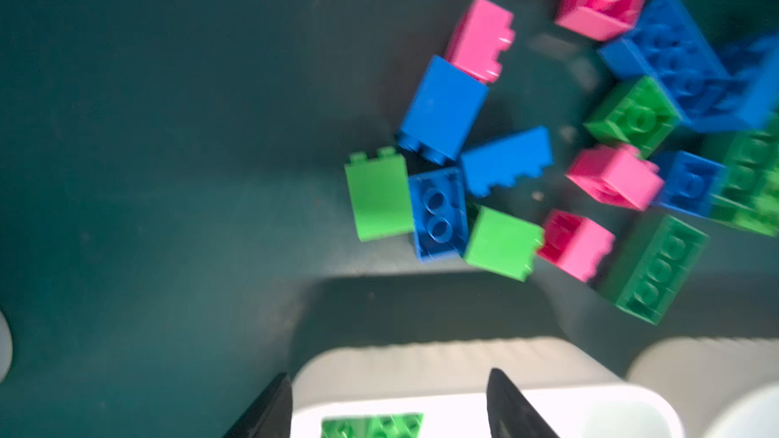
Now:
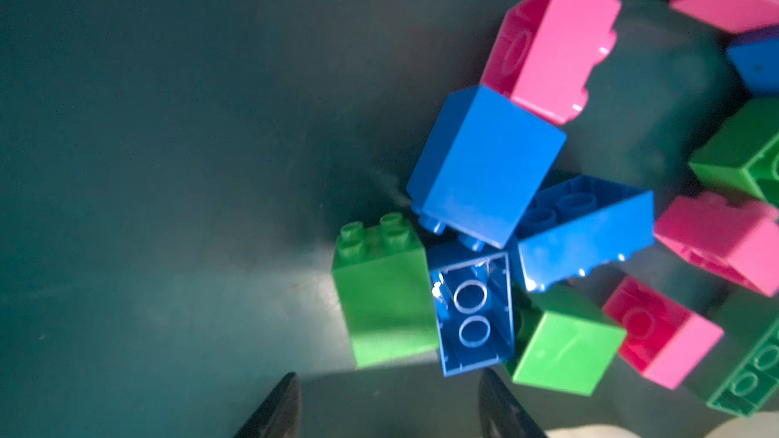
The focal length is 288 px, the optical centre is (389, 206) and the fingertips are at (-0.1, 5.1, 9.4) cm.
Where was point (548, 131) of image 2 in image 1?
[477, 85]
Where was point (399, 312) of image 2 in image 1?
[387, 200]
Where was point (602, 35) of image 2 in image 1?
[502, 31]
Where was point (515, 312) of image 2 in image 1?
[468, 218]
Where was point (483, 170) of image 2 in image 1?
[439, 106]
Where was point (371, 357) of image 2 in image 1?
[369, 231]
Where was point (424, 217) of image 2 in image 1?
[405, 138]
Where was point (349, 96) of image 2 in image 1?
[361, 73]
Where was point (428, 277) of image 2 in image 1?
[406, 179]
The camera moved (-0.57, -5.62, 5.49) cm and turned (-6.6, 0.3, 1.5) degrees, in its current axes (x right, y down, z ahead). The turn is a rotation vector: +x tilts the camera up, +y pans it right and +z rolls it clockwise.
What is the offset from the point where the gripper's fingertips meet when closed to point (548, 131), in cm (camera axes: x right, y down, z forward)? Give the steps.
In image 1: (477, 85)
Lens distortion: small, but non-square pixels can throw off triangulation
Depth ≈ 8.8 cm
Right of the camera = (x - centre x) × depth / focal length = (548 - 389) × 8.8 / 288 = 4.9 cm
Down from the camera = (y - centre y) × depth / focal length = (131 - 206) × 8.8 / 288 = -2.3 cm
Offset = (right, down, depth) - fingertips = (4.9, -2.3, 8.8) - (-0.1, 5.1, 9.4) = (5.0, -7.4, -0.6) cm
Between the fingers? no
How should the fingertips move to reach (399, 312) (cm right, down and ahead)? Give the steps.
In image 1: (387, 200)
Lens distortion: small
Without the rotation = (387, 200) rotated by (6.6, -0.3, -1.5) degrees = (385, 167)
Shift in y = 167 - 312 = -145 px
Pixels from centre = 167 - 206 = -39 px
Depth = (focal length × move down - pixels from centre × move ahead) / shift = (288 × (-5.62) - (-39) × 5.49) / (-145) = (-1618.56 - (-214.11)) / (-145) = -1404.45 / (-145) = 9.7 cm
Right of the camera ≈ 0.3 cm
Down from the camera ≈ 3.3 cm
Offset = (right, down, depth) - fingertips = (0.3, 3.3, 9.7) - (-0.1, 5.1, 9.4) = (0.4, -1.8, 0.3) cm
Between the fingers? maybe
